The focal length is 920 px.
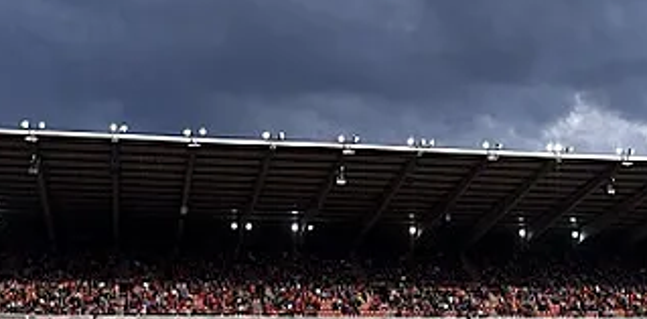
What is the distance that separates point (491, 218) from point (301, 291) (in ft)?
42.3

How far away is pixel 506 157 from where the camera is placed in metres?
48.9

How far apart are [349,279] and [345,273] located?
2.66 feet

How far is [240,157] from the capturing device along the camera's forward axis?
48.0m

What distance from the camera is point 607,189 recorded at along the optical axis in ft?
177

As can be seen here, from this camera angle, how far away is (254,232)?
6065 centimetres

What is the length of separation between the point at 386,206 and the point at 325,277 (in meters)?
6.73

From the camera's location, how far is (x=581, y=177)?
172 feet

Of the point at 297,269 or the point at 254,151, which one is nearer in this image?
the point at 254,151

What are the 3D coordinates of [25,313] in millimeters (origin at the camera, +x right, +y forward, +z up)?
(-16297, 51280, -8420)

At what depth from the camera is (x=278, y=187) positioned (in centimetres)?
5278

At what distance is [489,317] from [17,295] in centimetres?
2757

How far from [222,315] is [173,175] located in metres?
8.82

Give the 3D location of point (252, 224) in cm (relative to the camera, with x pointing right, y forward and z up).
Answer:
(-450, 5913, -412)

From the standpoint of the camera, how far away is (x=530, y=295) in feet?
194

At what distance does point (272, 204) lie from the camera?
55.4 meters

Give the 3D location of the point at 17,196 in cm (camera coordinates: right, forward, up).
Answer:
(-1733, 5288, -206)

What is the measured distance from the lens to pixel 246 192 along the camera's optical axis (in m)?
53.0

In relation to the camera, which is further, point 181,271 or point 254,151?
point 181,271

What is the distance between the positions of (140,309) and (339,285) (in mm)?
12477
